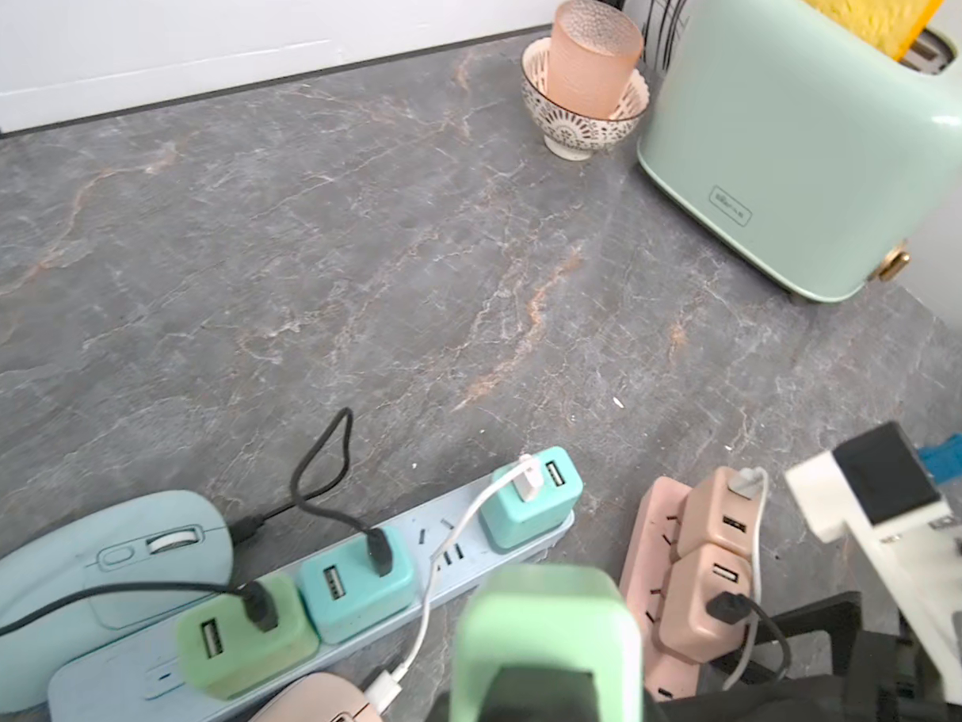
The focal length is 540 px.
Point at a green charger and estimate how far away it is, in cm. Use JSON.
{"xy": [545, 639], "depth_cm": 7.3}
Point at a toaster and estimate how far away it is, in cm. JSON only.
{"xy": [797, 153], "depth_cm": 38.7}
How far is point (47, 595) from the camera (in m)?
0.21
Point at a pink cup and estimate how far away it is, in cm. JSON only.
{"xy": [596, 55], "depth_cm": 41.5}
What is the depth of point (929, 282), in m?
0.55
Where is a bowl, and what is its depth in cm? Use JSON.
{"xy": [575, 137], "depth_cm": 44.6}
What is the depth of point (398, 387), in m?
0.34
